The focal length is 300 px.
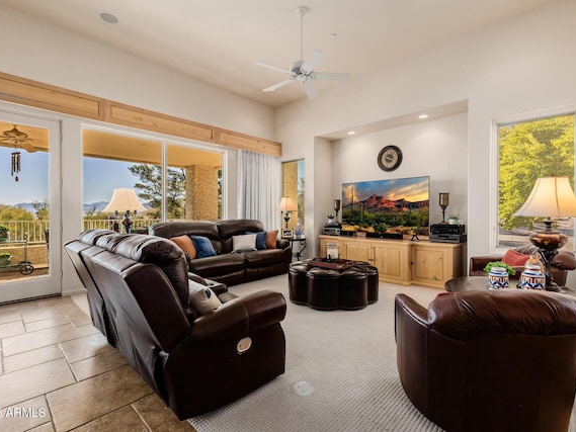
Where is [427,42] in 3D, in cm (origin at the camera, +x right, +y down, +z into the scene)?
(209, -258, 437)

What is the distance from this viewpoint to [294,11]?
374 centimetres

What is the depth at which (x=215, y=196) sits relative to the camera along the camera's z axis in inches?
247

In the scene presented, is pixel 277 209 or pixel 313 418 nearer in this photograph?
pixel 313 418

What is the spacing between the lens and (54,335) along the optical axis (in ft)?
9.54

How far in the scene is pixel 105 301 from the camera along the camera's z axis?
7.49ft

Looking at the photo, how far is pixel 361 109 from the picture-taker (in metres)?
5.46

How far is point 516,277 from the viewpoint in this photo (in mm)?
2693

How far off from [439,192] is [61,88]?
19.5 feet

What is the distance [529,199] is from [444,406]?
5.71 feet

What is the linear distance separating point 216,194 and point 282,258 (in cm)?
206

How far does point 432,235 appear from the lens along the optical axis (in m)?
4.61

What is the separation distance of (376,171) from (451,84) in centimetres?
199

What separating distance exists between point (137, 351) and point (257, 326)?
33.3 inches

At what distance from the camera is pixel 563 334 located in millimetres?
1222

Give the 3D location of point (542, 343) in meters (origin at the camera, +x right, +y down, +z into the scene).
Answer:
(1.10, 0.55, 1.25)

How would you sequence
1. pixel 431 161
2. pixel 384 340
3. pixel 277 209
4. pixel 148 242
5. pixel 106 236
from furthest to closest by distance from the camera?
1. pixel 277 209
2. pixel 431 161
3. pixel 384 340
4. pixel 106 236
5. pixel 148 242

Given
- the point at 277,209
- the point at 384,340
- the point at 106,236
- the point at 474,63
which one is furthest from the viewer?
the point at 277,209

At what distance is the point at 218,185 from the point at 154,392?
4737 millimetres

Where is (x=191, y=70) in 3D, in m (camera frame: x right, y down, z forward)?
(-1.71, -2.61, 5.37)

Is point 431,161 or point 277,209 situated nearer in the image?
point 431,161

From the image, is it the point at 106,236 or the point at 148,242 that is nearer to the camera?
the point at 148,242

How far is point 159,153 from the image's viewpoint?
17.9ft
